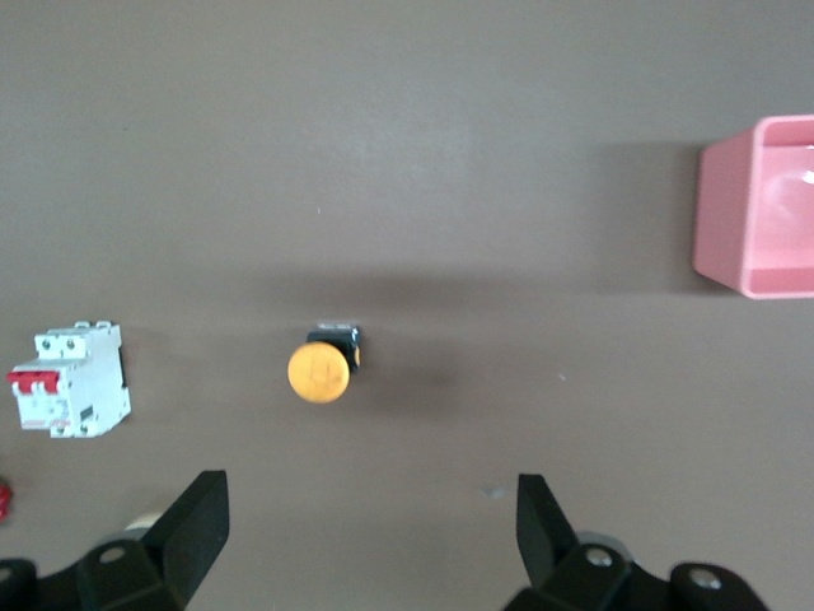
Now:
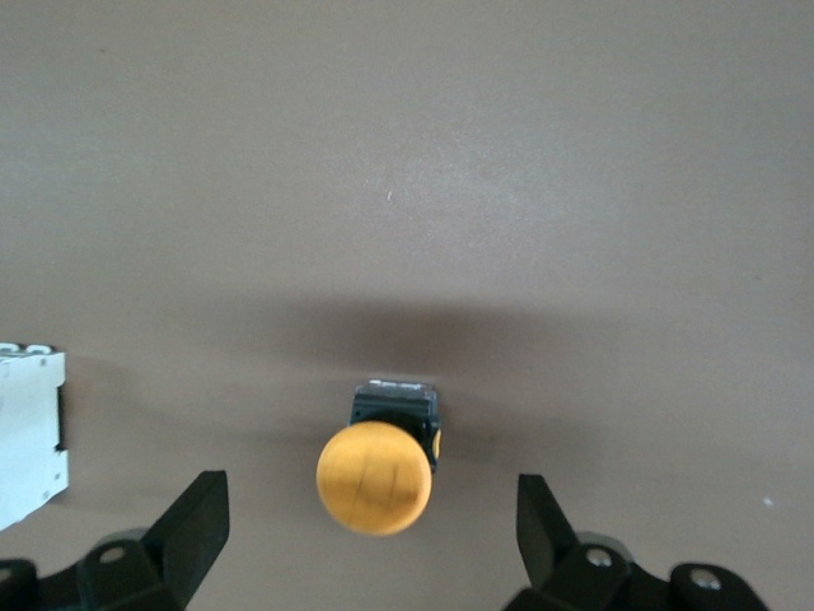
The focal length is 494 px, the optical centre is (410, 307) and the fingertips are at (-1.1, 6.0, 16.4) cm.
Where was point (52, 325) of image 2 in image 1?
[109, 305]
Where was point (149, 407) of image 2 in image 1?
[180, 355]
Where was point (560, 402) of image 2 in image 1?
[436, 329]
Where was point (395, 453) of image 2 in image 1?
[327, 357]
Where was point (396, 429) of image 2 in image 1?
[328, 345]
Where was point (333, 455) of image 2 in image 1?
[295, 361]
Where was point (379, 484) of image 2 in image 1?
[320, 374]
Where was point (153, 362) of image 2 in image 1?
[179, 325]
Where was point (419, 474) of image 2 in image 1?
[340, 367]
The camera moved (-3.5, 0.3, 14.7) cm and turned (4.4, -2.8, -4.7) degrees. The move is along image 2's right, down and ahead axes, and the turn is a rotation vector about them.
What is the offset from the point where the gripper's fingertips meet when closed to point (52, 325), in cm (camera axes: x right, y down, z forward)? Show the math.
Same point in image 1: (109, 305)
Lens distortion: small
Without the rotation = (109, 305) rotated by (-4.4, 2.8, 4.7) degrees = (141, 319)
Shift in x = 141 - 52 = 89 px
Pixels from centre = 141 - 410 = -269 px
Depth = (focal length × move right - pixels from centre × move ahead) / shift = (494 × (-3.5) - (-269) × 14.7) / 89 = (-1729 - (-3954.3)) / 89 = 2225.3 / 89 = 25.0 cm
Right of the camera ≈ -18.4 cm
Down from the camera ≈ 0.9 cm
From the fingertips = (right, down, depth) - fingertips = (-18.4, 0.9, 25.0) - (-1.1, 6.0, 16.4) = (-17.3, -5.1, 8.6) cm
Between the fingers? no
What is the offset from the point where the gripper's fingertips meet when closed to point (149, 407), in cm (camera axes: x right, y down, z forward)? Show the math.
Same point in image 1: (180, 355)
Lens distortion: small
Without the rotation = (180, 355) rotated by (-4.4, 2.8, 4.7) degrees = (202, 374)
Shift in x = 202 - 149 = 53 px
Pixels from centre = 202 - 410 = -208 px
Depth = (focal length × move right - pixels from centre × move ahead) / shift = (494 × (-3.5) - (-208) × 14.7) / 53 = (-1729 - (-3057.6)) / 53 = 1328.6 / 53 = 25.1 cm
Right of the camera ≈ -13.4 cm
Down from the camera ≈ 5.2 cm
From the fingertips = (right, down, depth) - fingertips = (-13.4, 5.2, 25.1) - (-1.1, 6.0, 16.4) = (-12.3, -0.8, 8.7) cm
Between the fingers? no
